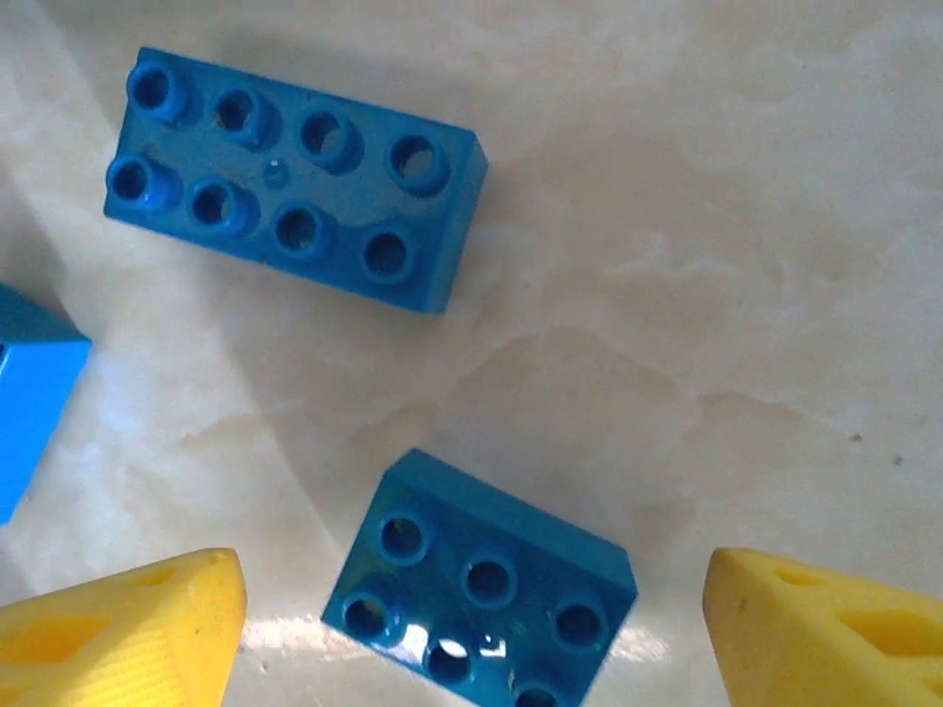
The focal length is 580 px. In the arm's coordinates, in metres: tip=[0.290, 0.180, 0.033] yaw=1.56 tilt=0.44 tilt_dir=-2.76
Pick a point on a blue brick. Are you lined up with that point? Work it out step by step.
Blue brick: pixel (479, 591)
Where the gripper would land: (478, 572)
Gap right in the picture ≈ 0.000 m
Gap up in the picture ≈ -0.004 m
Picture right, in the arm's axes = (cos(yaw), sin(yaw)) = (cos(1.56), sin(1.56)) = (0.011, 1.000)
Picture up, in the arm's axes = (-sin(yaw), cos(yaw)) = (-1.000, 0.011)
Move = gap right * picture right + gap up * picture up = 0.000 * (0.011, 1.000) + (-0.004) * (-1.000, 0.011) = (0.004, 0.000) m
Goal = tip + move = (0.290, 0.180) + (0.004, 0.000) = (0.294, 0.180) m
Length of the move = sqrt(0.004^2 + 0.000^2) = 0.004 m
Lined up (within 0.02 m)? 0.004 < 0.02, so yes
